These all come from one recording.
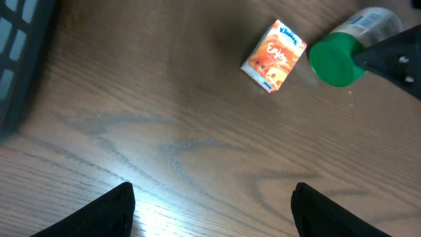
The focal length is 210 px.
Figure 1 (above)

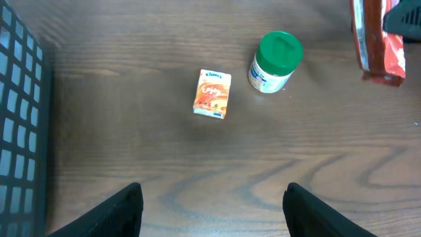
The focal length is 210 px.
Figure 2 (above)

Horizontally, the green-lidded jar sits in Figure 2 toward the right.
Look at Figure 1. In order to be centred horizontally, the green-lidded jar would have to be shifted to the left.
